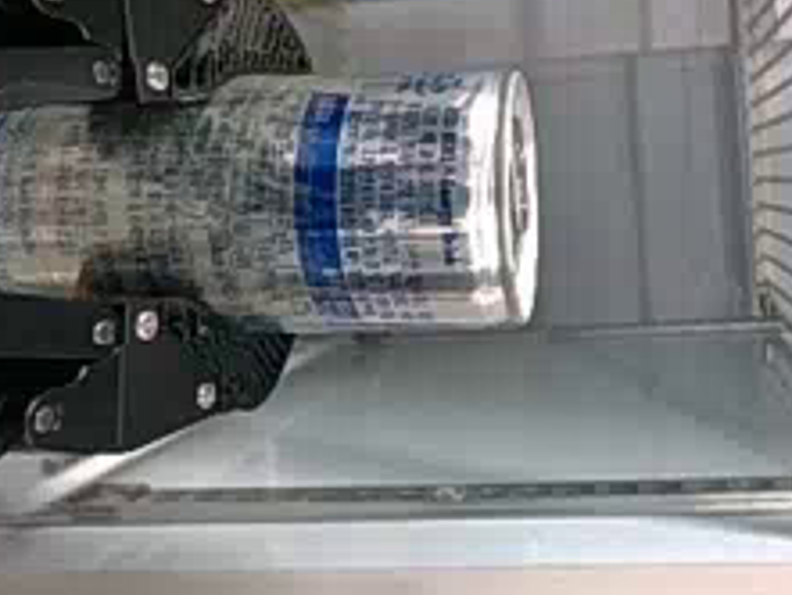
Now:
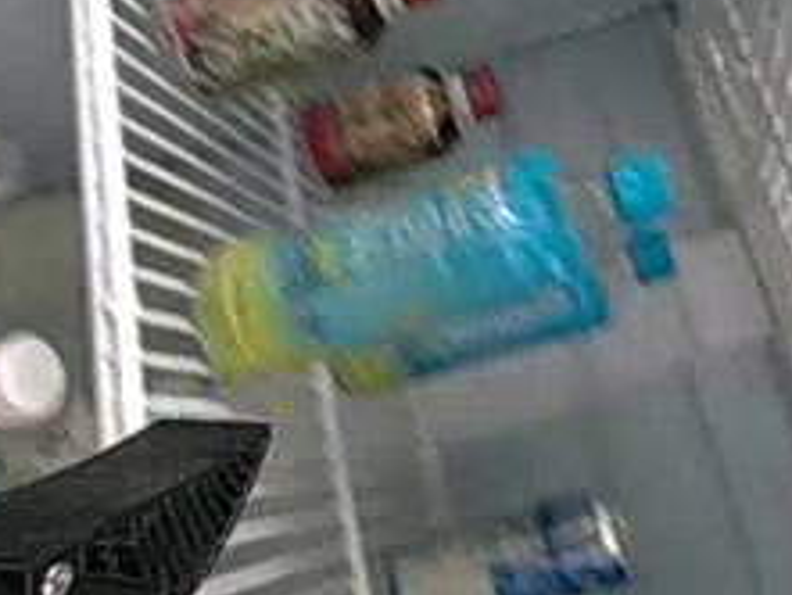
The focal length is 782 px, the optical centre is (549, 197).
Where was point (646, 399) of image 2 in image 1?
[582, 82]
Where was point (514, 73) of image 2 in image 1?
out of view
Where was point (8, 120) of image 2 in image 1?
out of view
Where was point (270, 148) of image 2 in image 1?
out of view
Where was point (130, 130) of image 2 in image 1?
out of view
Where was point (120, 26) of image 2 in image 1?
out of view
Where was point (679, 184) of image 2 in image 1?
out of view
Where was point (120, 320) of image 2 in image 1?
out of view
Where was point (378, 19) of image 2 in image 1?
out of view
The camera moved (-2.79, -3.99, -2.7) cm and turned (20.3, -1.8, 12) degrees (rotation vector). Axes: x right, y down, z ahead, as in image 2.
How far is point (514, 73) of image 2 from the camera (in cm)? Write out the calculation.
Same point in image 1: out of view, so can't triangulate
Depth ≈ 65.2 cm
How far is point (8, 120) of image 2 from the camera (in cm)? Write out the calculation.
Same point in image 1: out of view, so can't triangulate
Depth ≈ 55.6 cm
